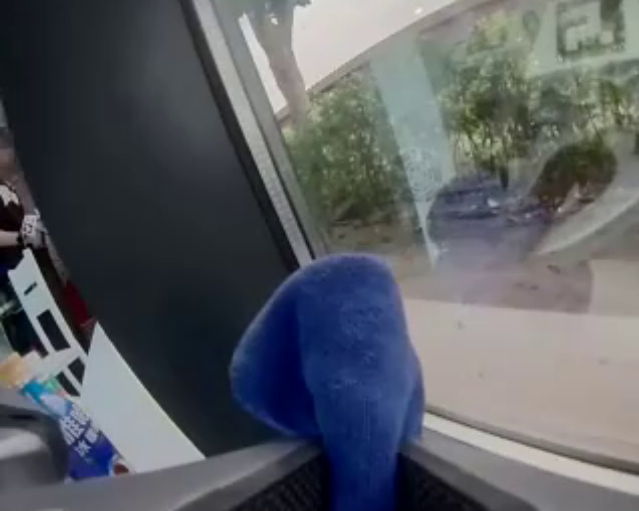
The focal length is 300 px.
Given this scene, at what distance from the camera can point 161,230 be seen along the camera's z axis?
0.556 ft

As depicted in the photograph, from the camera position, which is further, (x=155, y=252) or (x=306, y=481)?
(x=155, y=252)

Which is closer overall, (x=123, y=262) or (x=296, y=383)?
(x=296, y=383)

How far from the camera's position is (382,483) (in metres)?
0.076

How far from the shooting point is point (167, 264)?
174 mm

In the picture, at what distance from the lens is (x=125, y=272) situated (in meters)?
0.167

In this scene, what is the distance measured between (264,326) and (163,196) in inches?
4.22

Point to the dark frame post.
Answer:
[101,113]

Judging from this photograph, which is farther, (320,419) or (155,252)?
(155,252)

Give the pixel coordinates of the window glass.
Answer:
(621, 133)

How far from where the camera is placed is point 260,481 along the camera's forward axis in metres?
0.067

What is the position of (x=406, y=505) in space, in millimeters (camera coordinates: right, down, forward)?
(25, 79, 74)

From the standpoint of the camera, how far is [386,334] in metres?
0.093

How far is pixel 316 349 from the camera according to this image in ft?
0.311

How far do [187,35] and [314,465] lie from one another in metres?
0.228

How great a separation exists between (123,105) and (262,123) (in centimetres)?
8.2

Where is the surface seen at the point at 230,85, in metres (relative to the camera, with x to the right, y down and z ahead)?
(-0.056, -0.104, 0.175)

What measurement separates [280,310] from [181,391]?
132 mm

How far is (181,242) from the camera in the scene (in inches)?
6.87
